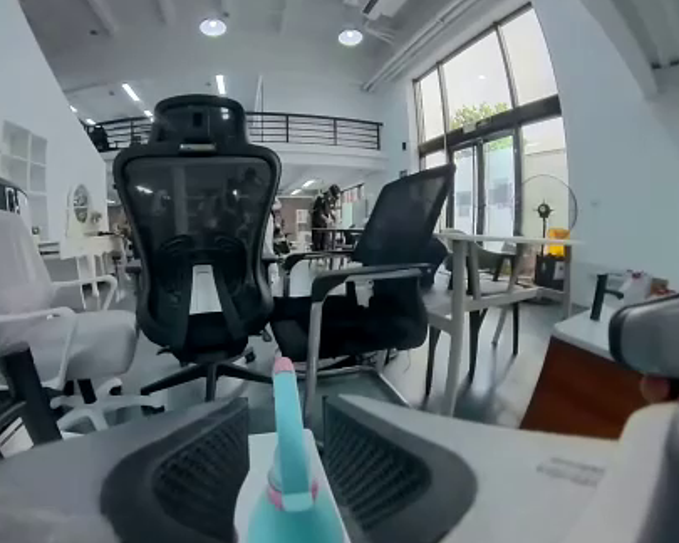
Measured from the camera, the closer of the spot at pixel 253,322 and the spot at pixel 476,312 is the spot at pixel 253,322.
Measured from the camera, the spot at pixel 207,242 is 28 inches away.
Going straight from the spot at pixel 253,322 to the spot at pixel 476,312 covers 43 inches.
